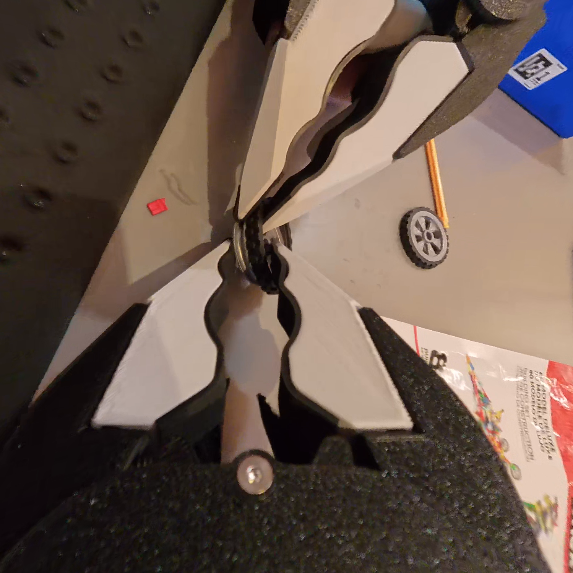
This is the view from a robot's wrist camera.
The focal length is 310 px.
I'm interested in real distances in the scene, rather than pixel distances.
| d(pixel x=450, y=17, pixel x=255, y=252) | 4 in. |
| distance to pixel x=255, y=300 minus distance to pixel x=352, y=46 | 2 in. |
| pixel x=450, y=17 observed depth | 5 in. |
| camera depth of pixel x=435, y=273 | 10 in. |
| more remote of pixel x=118, y=427 and pixel x=255, y=252 | Pixel x=255, y=252. |
